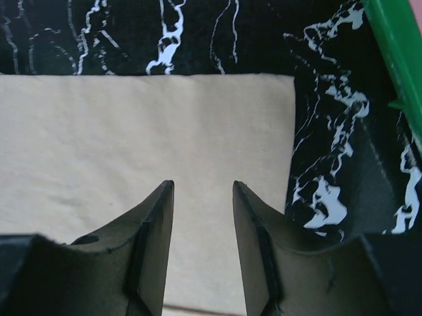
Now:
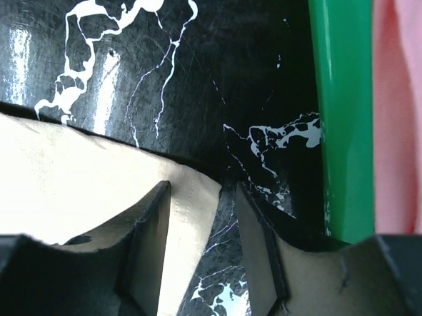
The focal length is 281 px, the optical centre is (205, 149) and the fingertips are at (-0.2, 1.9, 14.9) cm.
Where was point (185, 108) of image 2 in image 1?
[252, 31]
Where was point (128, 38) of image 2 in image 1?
out of view
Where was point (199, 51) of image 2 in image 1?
out of view
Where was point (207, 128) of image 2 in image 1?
[272, 41]
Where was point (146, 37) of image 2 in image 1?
out of view
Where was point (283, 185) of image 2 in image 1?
[343, 67]
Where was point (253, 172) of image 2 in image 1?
[316, 65]
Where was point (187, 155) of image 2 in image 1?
[262, 67]
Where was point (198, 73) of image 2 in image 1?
[256, 1]
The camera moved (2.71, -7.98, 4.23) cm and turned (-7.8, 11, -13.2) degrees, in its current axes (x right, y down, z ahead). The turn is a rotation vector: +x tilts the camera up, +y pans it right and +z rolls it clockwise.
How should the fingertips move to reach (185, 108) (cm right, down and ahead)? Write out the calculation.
In image 1: (252, 31)
Lens distortion: small
Without the rotation = (252, 31) rotated by (7.8, -11, 13.2) degrees = (231, -5)
Disparity in y = -5 - 108 = -113 px
Pixels from centre = -5 - 149 = -154 px
Depth = (focal length * move down - pixels from centre * move ahead) / disparity = (281 * (-7.98) - (-154) * 4.23) / (-113) = (-2242.38 - (-651.42)) / (-113) = -1590.96 / (-113) = 14.1 cm
Right of the camera = (x - centre x) * depth / focal length = (185 - 205) * 14.1 / 281 = -1.0 cm
Down from the camera = (y - centre y) * depth / focal length = (108 - 149) * 14.1 / 281 = -2.1 cm
Offset = (right, down, depth) - fingertips = (-1.0, -2.1, 14.1) - (-0.2, 1.9, 14.9) = (-0.8, -4.0, -0.8) cm
Between the fingers? no
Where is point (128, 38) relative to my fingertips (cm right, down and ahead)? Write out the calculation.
In image 1: out of view, so can't triangulate
Estimated depth: about 13.1 cm
Right of the camera = (x - centre x) * depth / focal length = (128 - 205) * 13.1 / 281 = -3.6 cm
Down from the camera = (y - centre y) * depth / focal length = (38 - 149) * 13.1 / 281 = -5.2 cm
Offset = (right, down, depth) - fingertips = (-3.6, -5.2, 13.1) - (-0.2, 1.9, 14.9) = (-3.4, -7.1, -1.8) cm
Between the fingers? no
